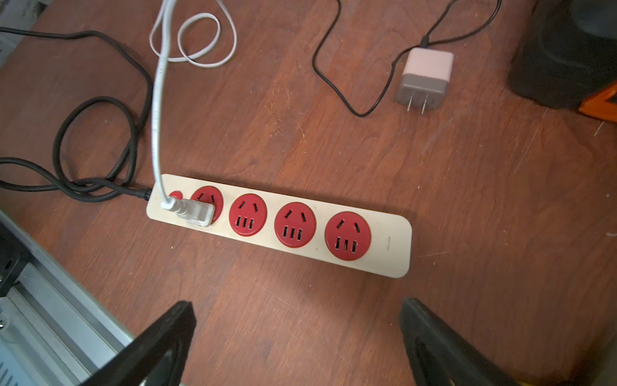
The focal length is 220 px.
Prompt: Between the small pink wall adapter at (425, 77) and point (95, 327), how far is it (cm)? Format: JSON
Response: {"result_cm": 40.3}

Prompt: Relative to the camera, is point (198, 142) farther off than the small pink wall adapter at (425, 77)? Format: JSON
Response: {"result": true}

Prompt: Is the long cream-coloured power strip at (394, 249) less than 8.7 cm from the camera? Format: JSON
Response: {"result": false}

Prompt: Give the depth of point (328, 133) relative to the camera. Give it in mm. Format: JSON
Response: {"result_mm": 232}

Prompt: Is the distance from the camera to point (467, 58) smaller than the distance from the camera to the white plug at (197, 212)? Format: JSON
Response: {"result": false}

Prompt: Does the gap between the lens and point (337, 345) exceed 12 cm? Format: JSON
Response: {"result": true}

